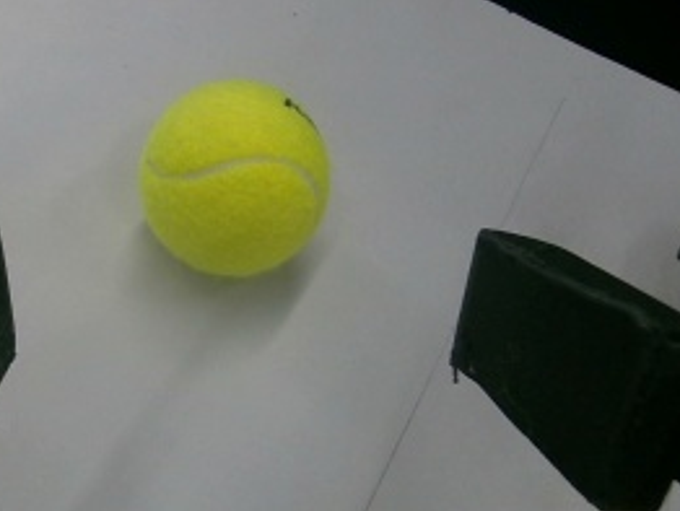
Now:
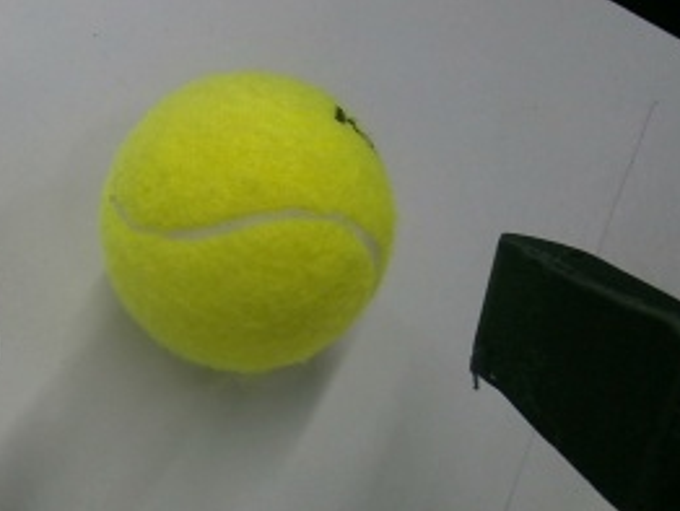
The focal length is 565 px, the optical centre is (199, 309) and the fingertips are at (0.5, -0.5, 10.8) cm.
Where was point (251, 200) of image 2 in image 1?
[232, 151]
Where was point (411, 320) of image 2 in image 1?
[362, 255]
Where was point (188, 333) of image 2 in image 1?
[196, 242]
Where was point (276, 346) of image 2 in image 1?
[254, 246]
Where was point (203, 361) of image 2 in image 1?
[207, 268]
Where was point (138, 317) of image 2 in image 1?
[164, 239]
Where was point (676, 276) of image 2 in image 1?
[572, 227]
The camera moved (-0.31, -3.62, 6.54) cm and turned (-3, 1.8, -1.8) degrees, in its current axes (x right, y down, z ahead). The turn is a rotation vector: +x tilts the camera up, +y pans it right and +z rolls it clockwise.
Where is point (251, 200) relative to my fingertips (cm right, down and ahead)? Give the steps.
Same point in image 1: (232, 151)
Lens distortion: small
Without the rotation = (232, 151) rotated by (3, -1.8, 1.8) degrees = (220, 120)
Disparity in y = 120 - 200 = -80 px
Pixels from centre = 120 - 309 = -189 px
Depth = (focal length * move down - pixels from centre * move ahead) / disparity = (565 * (-3.62) - (-189) * 6.54) / (-80) = (-2045.3 - (-1236.06)) / (-80) = -809.24 / (-80) = 10.1 cm
Right of the camera = (x - centre x) * depth / focal length = (251 - 199) * 10.1 / 565 = 0.9 cm
Down from the camera = (y - centre y) * depth / focal length = (200 - 309) * 10.1 / 565 = -1.9 cm
Offset = (right, down, depth) - fingertips = (0.9, -1.9, 10.1) - (0.5, -0.5, 10.8) = (0.4, -1.4, -0.7) cm
Between the fingers? maybe
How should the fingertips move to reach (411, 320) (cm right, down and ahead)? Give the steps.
Same point in image 1: (362, 255)
Lens distortion: small
Without the rotation = (362, 255) rotated by (3, -1.8, 1.8) degrees = (346, 230)
Disparity in y = 230 - 320 = -90 px
Pixels from centre = 230 - 309 = -79 px
Depth = (focal length * move down - pixels from centre * move ahead) / disparity = (565 * (-3.62) - (-79) * 6.54) / (-90) = (-2045.3 - (-516.66)) / (-90) = -1528.64 / (-90) = 17.0 cm
Right of the camera = (x - centre x) * depth / focal length = (411 - 199) * 17.0 / 565 = 6.4 cm
Down from the camera = (y - centre y) * depth / focal length = (320 - 309) * 17.0 / 565 = 0.3 cm
Offset = (right, down, depth) - fingertips = (6.4, 0.3, 17.0) - (0.5, -0.5, 10.8) = (5.9, 0.8, 6.2) cm
Between the fingers? no
